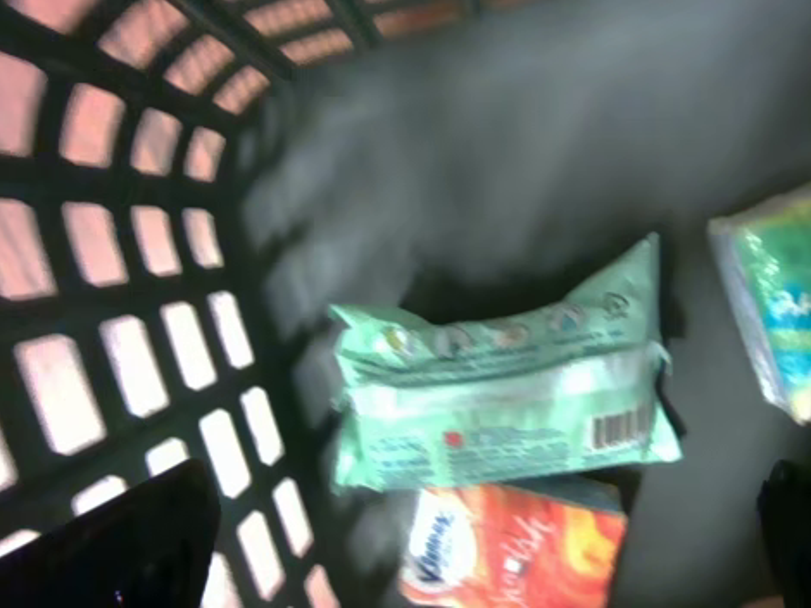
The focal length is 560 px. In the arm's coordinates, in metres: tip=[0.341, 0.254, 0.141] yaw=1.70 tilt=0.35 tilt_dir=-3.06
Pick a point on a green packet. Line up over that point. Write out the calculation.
Green packet: at (501, 399)
Spot straight below the gripper: (475, 375)
Error right in the picture ≈ 0.009 m
Error up in the picture ≈ -0.008 m
Picture right, in the arm's axes = (cos(yaw), sin(yaw)) = (cos(1.70), sin(1.70)) = (-0.129, 0.992)
Picture up, in the arm's axes = (-sin(yaw), cos(yaw)) = (-0.992, -0.129)
Move = error right * picture right + error up * picture up = 0.009 * (-0.129, 0.992) + (-0.008) * (-0.992, -0.129) = (0.007, 0.010) m
Goal = tip + move = (0.341, 0.254) + (0.007, 0.010) = (0.348, 0.264) m
Length of the move = sqrt(0.007^2 + 0.010^2) = 0.012 m
Already lined up (within 0.02 m)? 0.012 < 0.02, so yes
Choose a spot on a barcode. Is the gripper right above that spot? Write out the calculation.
Barcode: at (623, 427)
Spot straight below the gripper: (475, 375)
Error right in the picture ≈ 0.051 m
Error up in the picture ≈ -0.020 m
Picture right, in the arm's axes = (cos(yaw), sin(yaw)) = (cos(1.70), sin(1.70)) = (-0.129, 0.992)
Picture up, in the arm's axes = (-sin(yaw), cos(yaw)) = (-0.992, -0.129)
Move = error right * picture right + error up * picture up = 0.051 * (-0.129, 0.992) + (-0.020) * (-0.992, -0.129) = (0.013, 0.053) m
Goal = tip + move = (0.341, 0.254) + (0.013, 0.053) = (0.354, 0.307) m
Length of the move = sqrt(0.013^2 + 0.053^2) = 0.055 m
Lined up (within 0.02 m)? 0.055 >= 0.02, so no
